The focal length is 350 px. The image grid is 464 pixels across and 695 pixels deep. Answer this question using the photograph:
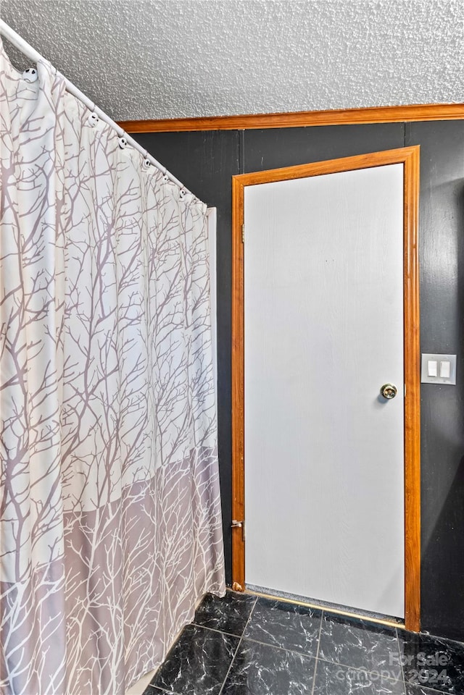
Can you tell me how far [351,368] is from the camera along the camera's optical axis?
1.61 m

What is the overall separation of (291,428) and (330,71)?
1.50m

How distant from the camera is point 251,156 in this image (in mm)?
1734

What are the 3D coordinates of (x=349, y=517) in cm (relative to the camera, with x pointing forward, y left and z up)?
(160, -54, -77)

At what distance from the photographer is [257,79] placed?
1.42 meters

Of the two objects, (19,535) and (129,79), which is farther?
(129,79)

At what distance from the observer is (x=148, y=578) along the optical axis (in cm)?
125

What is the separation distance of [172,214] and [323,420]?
1.13m

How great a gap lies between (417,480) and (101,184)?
65.5 inches

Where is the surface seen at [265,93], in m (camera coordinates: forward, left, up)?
(1.50, -0.14, 1.09)

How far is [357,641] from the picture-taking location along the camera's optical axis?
4.76ft

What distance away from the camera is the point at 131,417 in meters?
1.15

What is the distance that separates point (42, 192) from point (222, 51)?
95cm

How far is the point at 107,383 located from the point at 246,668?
1213 millimetres

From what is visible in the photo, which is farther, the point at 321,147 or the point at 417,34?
the point at 321,147

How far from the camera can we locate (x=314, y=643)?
1.43 metres

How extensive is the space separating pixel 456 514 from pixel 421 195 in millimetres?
1387

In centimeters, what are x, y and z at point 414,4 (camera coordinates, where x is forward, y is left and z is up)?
(110, -57, 108)

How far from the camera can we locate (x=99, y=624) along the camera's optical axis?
1.01 meters

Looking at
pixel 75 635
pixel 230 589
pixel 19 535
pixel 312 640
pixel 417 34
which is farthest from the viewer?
pixel 230 589

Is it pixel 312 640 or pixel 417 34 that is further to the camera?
pixel 312 640

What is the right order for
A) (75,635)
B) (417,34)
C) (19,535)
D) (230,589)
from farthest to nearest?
(230,589)
(417,34)
(75,635)
(19,535)

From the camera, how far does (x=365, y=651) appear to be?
140 cm
